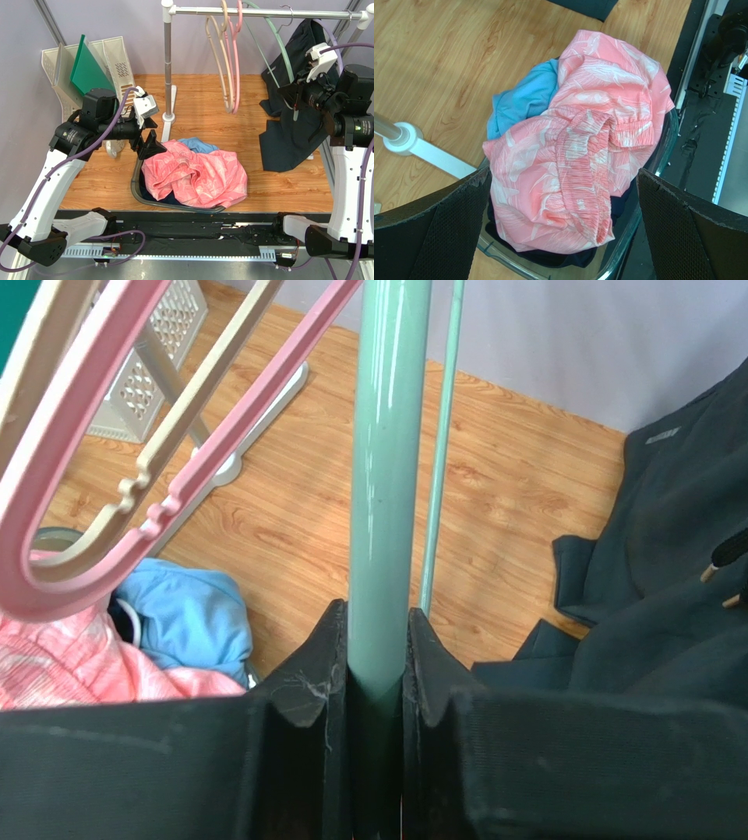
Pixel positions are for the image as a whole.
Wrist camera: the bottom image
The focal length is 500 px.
<question>Estimate depth: pixel (324,536). Tell me briefly.</question>
<answer>It's roughly 61.7 centimetres from the lens.</answer>
<question>What's the depth to pixel (218,665)? Tell me briefly.</question>
<answer>45.3 centimetres from the camera.</answer>
<question>How much further from the lens than pixel (451,610) is pixel (294,418)? Tell me briefly.</question>
<answer>Pixel (294,418) is 11.9 centimetres farther back.</answer>
<question>If you measured from the camera, would pixel (475,376) or pixel (183,668) be closer? Tell me briefly.</question>
<answer>Pixel (183,668) is the nearer one.</answer>
<question>i need the depth for pixel (189,604)
Tell me briefly.</question>
<answer>Estimated at 48.3 centimetres.</answer>
